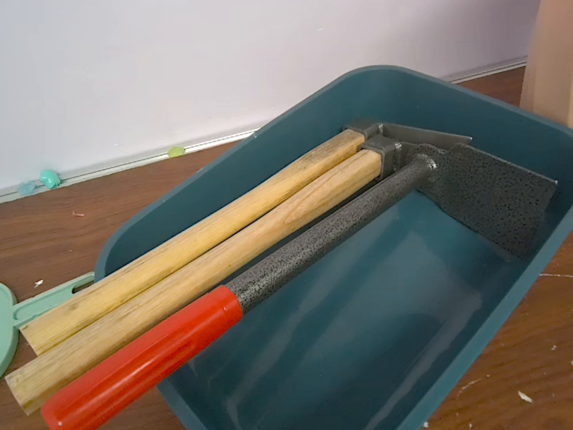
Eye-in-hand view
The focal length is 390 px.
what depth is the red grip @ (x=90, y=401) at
The depth is 19 centimetres.
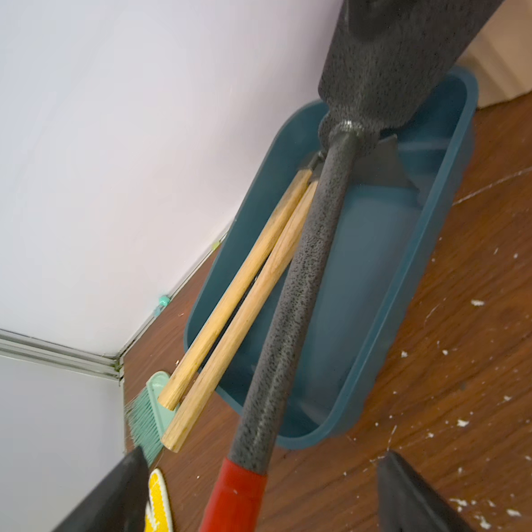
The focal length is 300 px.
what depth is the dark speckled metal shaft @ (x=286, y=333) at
The depth is 17 centimetres.
